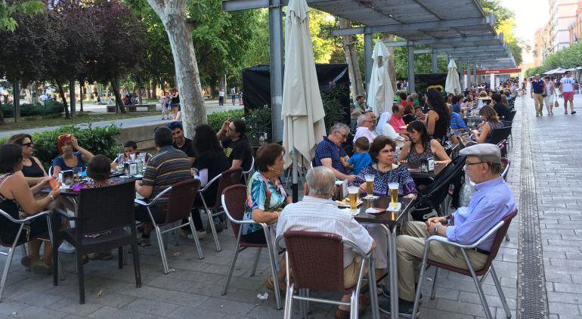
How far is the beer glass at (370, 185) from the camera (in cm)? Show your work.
Edge pixels: (369, 174), (369, 197)
Real size ≈ 19.6 cm
Size in the image = 197 − 174 = 23 px
Focal length ≈ 500 px
Distance = focal length × real size ÷ size in the image = 500 × 19.6 ÷ 23 = 426.1 cm
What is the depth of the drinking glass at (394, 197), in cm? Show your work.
Edge pixels: (393, 182), (393, 208)
Real size ≈ 20.7 cm
Size in the image = 208 − 182 = 26 px
Distance = focal length × real size ÷ size in the image = 500 × 20.7 ÷ 26 = 398.1 cm
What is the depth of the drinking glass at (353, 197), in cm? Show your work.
Edge pixels: (353, 186), (353, 209)
Real size ≈ 17.8 cm
Size in the image = 209 − 186 = 23 px
Distance = focal length × real size ÷ size in the image = 500 × 17.8 ÷ 23 = 387.0 cm
